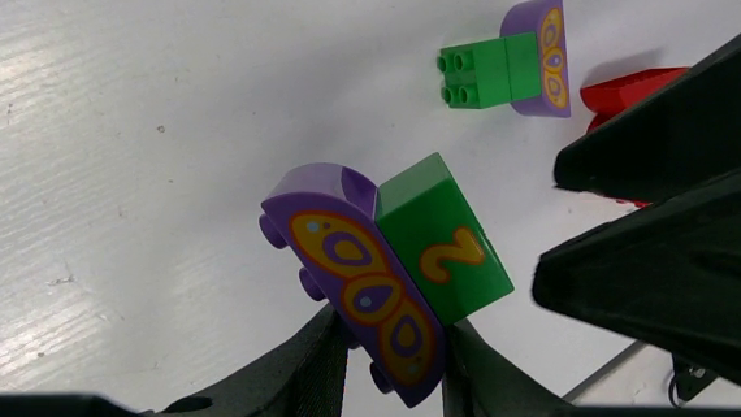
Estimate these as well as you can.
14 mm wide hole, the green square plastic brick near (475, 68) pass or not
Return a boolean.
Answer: False
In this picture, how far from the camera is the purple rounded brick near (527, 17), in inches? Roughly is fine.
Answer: The camera is separated from the purple rounded brick near (527, 17) by 10 in.
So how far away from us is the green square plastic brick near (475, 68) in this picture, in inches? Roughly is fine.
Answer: From the lens, the green square plastic brick near (475, 68) is about 10 in away.
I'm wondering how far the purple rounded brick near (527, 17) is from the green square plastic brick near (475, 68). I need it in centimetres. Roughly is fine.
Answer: The direct distance between the green square plastic brick near (475, 68) and the purple rounded brick near (527, 17) works out to 5 cm.
